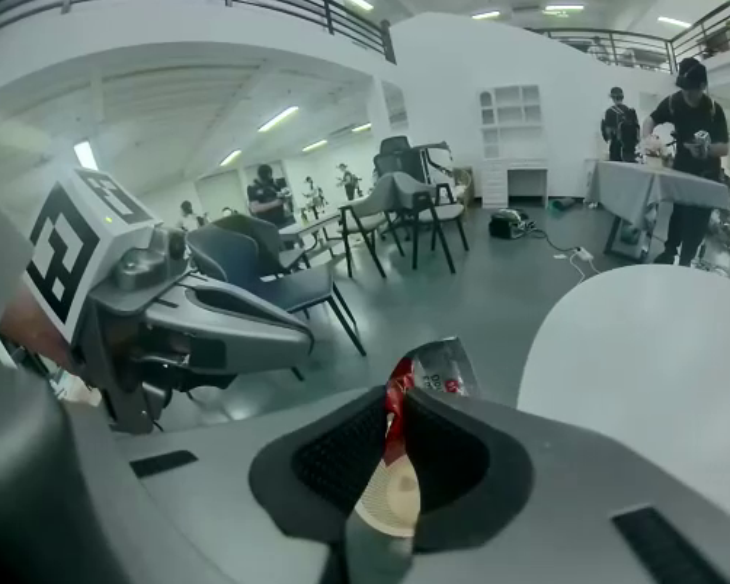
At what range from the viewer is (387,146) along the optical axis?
81.10 inches

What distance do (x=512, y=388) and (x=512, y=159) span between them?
132.45 inches

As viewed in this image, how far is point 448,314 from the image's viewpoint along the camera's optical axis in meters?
1.26

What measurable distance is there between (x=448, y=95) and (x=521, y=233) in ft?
9.59

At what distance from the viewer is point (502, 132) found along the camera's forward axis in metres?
2.64

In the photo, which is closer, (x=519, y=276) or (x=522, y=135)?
(x=519, y=276)

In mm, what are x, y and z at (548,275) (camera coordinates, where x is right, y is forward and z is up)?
(1329, 1264, 105)

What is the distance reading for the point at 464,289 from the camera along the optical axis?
56.34 inches

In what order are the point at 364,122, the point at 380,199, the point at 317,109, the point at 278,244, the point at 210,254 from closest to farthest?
the point at 210,254 < the point at 278,244 < the point at 380,199 < the point at 317,109 < the point at 364,122

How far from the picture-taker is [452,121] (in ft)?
9.74

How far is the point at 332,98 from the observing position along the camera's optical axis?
3434 mm

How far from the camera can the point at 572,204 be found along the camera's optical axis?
7.945ft

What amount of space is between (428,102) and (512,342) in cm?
420.6

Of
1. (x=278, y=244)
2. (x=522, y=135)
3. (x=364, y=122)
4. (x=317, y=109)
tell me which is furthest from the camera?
(x=364, y=122)

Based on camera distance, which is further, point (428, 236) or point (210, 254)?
point (428, 236)

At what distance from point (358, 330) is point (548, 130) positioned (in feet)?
13.50

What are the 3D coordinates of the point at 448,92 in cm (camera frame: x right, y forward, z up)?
(133.4, 271.3, 342.3)

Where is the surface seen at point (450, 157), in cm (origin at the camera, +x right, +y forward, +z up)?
(119.5, 267.7, 195.1)

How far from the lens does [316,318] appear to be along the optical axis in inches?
63.57

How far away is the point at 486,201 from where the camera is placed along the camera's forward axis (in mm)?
3054

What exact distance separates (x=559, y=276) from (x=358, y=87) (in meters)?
4.27

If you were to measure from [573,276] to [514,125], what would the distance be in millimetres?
3032

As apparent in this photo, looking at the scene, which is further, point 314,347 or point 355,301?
point 355,301
